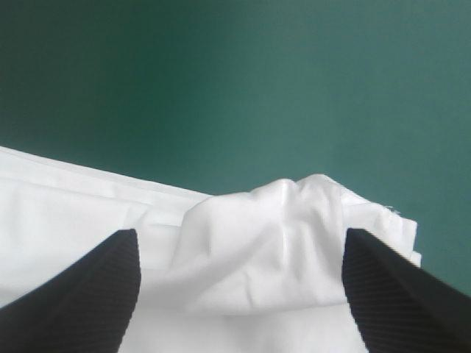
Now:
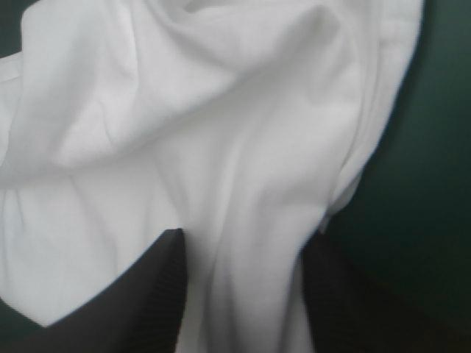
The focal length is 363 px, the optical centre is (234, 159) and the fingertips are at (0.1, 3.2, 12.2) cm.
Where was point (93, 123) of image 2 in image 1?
[234, 286]
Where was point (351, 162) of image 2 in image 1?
out of view
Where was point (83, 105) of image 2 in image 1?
[231, 272]
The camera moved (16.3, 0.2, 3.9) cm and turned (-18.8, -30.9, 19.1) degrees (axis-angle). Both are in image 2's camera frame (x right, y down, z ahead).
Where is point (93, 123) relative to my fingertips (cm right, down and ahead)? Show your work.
Match in image 1: (234, 286)
Lens distortion: small
Without the rotation = (234, 286) rotated by (18.8, 30.9, -19.1) degrees = (472, 129)
Parallax in x = 472 - 93 = 379 px
Pixels from centre = 472 - 234 = 238 px
Depth = (focal length · move right - pixels from centre · move ahead) / parallax = (363 · 16.3 - 238 · 3.9) / 379 = (5916.9 - 928.2) / 379 = 4988.7 / 379 = 13.2 cm
Right of the camera = (x - centre x) · depth / focal length = (93 - 234) · 13.2 / 363 = -5.1 cm
Down from the camera = (y - centre y) · depth / focal length = (123 - 159) · 13.2 / 363 = -1.3 cm
Offset = (right, down, depth) - fingertips = (-5.1, -1.3, 13.2) - (0.1, 3.2, 12.2) = (-5.2, -4.5, 1.0) cm
If I closed now, would that point be between the fingertips? no
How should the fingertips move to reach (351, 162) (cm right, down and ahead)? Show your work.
Match in image 1: out of view, so can't triangulate
Depth ≈ 11.0 cm
Right of the camera = (x - centre x) · depth / focal length = (351 - 234) · 11.0 / 363 = 3.5 cm
Down from the camera = (y - centre y) · depth / focal length = (162 - 159) · 11.0 / 363 = 0.1 cm
Offset = (right, down, depth) - fingertips = (3.5, 0.1, 11.0) - (0.1, 3.2, 12.2) = (3.4, -3.1, -1.2) cm
If I closed now, would that point be between the fingertips? no
